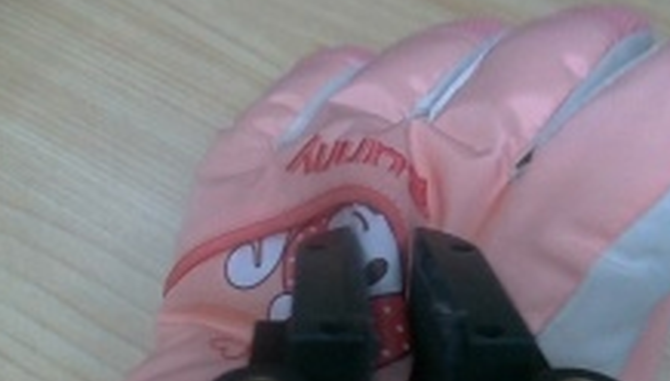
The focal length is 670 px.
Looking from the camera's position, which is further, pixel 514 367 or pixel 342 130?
pixel 342 130

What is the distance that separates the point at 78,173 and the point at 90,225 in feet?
0.06

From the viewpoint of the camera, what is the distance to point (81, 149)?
0.664ft

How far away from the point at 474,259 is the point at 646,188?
1.49 inches

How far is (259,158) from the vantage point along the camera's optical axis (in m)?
0.14

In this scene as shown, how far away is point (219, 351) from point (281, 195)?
31mm

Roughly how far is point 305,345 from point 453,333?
0.69 inches

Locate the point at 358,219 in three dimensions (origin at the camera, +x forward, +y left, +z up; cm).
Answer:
(11.3, -0.4, -0.5)

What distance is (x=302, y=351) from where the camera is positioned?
0.08 m

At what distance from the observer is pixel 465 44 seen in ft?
0.48

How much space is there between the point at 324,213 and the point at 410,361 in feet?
0.11

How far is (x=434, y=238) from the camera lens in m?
0.10

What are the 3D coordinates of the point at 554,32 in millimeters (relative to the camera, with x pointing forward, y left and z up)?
(141, -45, 32)

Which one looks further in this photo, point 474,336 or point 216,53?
point 216,53

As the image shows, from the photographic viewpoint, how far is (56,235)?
7.32 inches

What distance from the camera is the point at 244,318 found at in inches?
4.72

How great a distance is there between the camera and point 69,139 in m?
0.20

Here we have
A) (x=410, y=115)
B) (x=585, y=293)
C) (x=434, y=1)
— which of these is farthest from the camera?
(x=434, y=1)

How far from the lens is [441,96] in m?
0.14

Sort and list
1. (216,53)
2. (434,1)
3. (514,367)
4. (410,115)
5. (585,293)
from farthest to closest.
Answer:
1. (434,1)
2. (216,53)
3. (410,115)
4. (585,293)
5. (514,367)

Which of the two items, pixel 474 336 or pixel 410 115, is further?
pixel 410 115

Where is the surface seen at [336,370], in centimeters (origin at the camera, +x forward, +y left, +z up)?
(7.6, 0.0, -2.1)

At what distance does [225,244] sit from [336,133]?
30 millimetres
